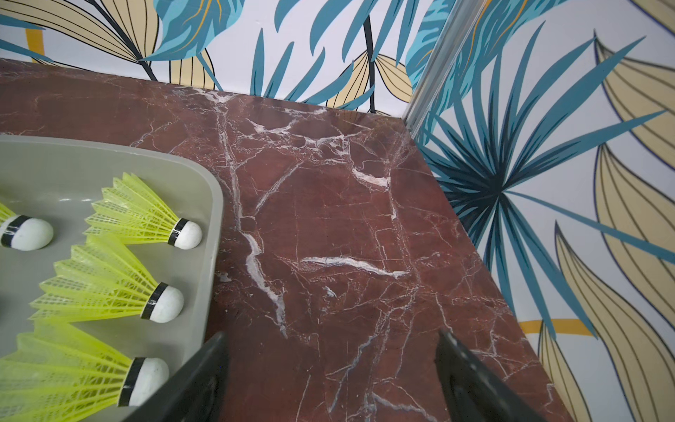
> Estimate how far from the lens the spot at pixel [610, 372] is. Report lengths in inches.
Looks like 9.7 inches.
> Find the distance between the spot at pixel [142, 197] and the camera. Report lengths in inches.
8.3 inches from the camera.
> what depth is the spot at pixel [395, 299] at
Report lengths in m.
I'd say 0.264 metres.
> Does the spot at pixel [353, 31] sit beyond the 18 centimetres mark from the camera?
yes
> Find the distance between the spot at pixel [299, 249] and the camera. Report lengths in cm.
It's about 27.2 centimetres away.
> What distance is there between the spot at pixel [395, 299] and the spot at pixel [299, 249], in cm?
Somewhere around 12.0 centimetres.
